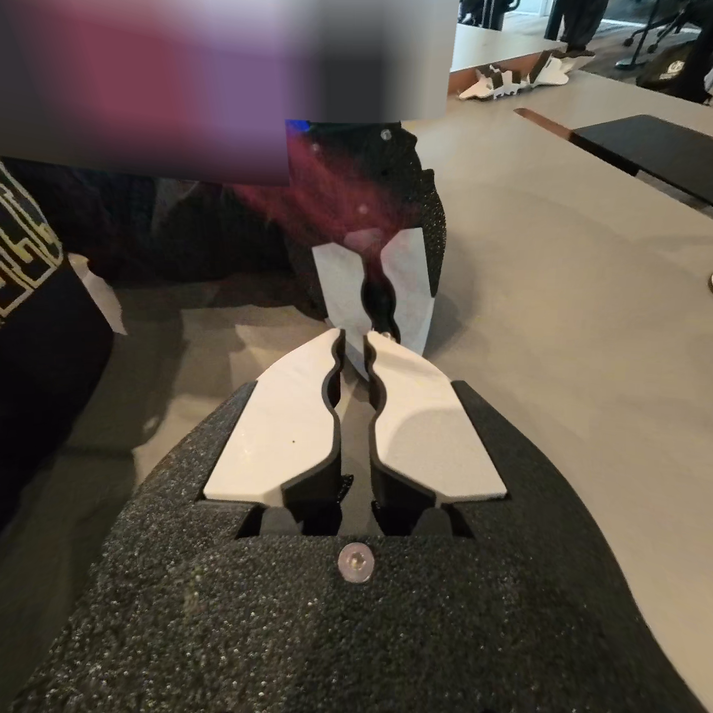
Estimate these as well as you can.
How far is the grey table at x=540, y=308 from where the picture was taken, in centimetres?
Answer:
21.1 centimetres
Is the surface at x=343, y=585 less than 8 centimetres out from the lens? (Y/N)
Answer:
Y
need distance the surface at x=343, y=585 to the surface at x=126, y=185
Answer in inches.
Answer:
12.5 inches
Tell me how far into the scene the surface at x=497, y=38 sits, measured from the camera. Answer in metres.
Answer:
0.667 metres
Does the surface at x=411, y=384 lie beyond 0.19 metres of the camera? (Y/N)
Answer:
N
